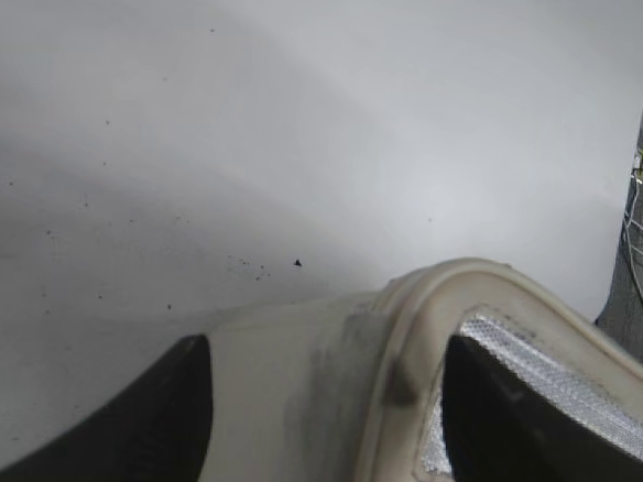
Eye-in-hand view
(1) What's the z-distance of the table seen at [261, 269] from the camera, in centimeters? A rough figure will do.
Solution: 27 cm
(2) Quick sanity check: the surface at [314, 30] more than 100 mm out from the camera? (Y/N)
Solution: Y
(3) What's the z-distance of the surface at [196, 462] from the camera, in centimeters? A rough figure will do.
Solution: 11 cm
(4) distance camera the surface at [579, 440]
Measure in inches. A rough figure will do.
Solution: 3 in
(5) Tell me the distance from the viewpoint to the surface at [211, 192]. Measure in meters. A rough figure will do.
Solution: 0.27 m
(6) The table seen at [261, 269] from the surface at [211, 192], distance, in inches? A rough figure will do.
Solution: 2 in
